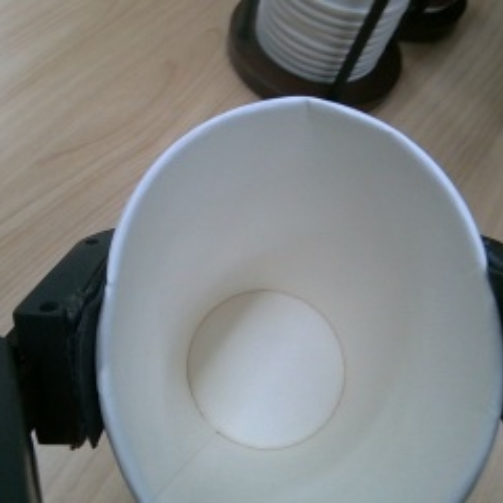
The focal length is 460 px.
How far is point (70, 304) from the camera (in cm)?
6.8
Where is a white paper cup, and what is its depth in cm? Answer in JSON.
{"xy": [302, 353], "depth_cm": 14.1}
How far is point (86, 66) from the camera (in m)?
0.250
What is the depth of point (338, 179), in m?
0.098
